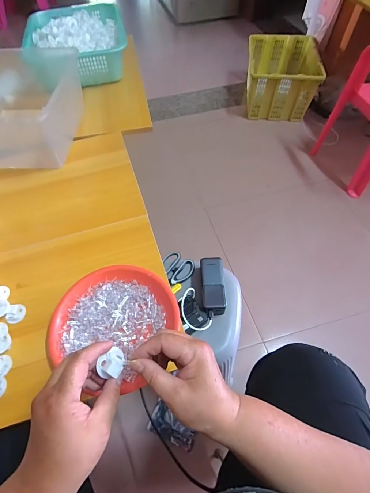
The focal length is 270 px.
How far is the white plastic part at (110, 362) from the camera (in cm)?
29.8
